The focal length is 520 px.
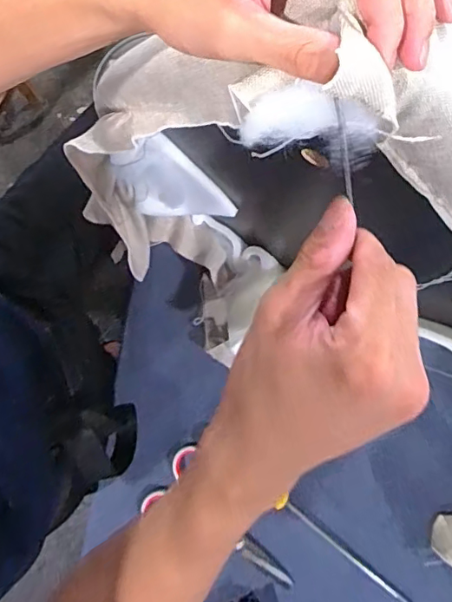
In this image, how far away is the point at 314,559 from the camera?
0.708m

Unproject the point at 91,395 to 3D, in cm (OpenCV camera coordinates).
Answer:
(-13.2, 7.8, 56.3)

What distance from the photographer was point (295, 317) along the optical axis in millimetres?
244

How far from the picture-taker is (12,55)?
27.3cm

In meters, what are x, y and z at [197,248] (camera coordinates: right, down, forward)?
(-0.035, -0.077, 0.653)

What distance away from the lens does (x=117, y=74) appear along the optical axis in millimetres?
384

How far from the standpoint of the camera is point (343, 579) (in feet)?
2.328

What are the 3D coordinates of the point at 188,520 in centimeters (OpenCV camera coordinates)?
(-1.7, 9.5, 28.7)

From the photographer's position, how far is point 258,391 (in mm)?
249

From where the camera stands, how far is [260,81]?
206mm

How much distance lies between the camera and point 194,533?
0.292 meters

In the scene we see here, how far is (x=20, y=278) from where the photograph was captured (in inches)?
23.04

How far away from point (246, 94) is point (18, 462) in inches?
14.86
